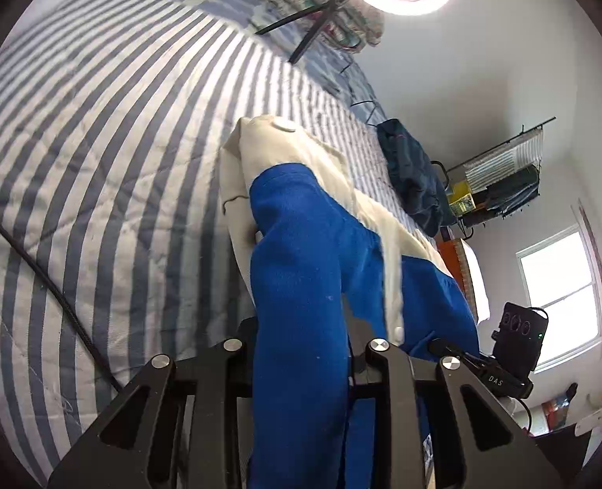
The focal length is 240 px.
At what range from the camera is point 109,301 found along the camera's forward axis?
99mm

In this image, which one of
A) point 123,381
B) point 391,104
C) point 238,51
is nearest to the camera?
point 123,381

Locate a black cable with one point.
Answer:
(50, 288)

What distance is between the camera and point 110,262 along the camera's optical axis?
0.345 feet

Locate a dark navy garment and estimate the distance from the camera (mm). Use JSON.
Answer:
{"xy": [413, 179], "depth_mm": 469}

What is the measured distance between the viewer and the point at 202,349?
0.132 metres

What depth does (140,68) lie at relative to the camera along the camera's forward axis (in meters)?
0.143

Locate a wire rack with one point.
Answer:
[507, 147]

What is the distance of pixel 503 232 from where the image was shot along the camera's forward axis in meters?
2.444

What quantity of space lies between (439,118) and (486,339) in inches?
110.08

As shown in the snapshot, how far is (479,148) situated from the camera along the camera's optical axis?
1.788m

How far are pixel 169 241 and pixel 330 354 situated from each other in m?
0.121

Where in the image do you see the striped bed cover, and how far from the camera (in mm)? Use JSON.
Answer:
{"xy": [108, 167], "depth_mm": 114}

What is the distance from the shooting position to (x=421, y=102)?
1.455m

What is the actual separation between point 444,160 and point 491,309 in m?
2.119

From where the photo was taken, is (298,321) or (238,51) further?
(238,51)

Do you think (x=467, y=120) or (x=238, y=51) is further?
(x=467, y=120)

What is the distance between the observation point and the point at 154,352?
0.360 ft

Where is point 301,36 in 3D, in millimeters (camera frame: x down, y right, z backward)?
(-714, -1, -597)

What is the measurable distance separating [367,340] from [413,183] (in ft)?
1.568

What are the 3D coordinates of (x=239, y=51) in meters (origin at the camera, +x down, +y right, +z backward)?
(-0.292, -0.096, -0.270)
